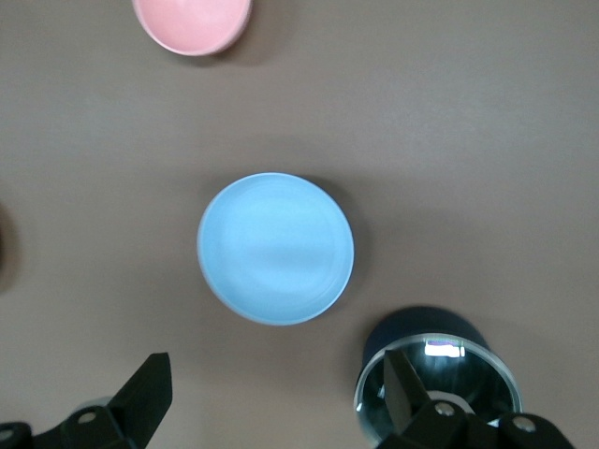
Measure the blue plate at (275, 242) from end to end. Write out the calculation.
Physical span ≈ 20.1 cm
Edges: (197, 249), (353, 249)
Apparent span = 353 − 197 = 156 px
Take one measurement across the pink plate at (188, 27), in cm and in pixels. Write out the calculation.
Physical span ≈ 11.6 cm
Edges: (144, 28), (243, 28)
Apparent span = 243 − 144 = 99 px
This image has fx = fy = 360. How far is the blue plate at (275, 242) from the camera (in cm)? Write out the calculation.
Distance = focal length × physical span / apparent span = 360 × 20.1 / 156 = 46.4 cm
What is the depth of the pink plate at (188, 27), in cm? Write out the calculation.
Distance = focal length × physical span / apparent span = 360 × 11.6 / 99 = 42.2 cm
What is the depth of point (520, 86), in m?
0.386
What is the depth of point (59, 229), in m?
0.544
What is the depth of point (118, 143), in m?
0.497
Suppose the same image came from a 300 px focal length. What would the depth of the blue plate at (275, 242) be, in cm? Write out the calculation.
Distance = focal length × physical span / apparent span = 300 × 20.1 / 156 = 38.7 cm
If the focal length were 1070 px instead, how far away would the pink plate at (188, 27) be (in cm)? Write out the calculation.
Distance = focal length × physical span / apparent span = 1070 × 11.6 / 99 = 125.4 cm
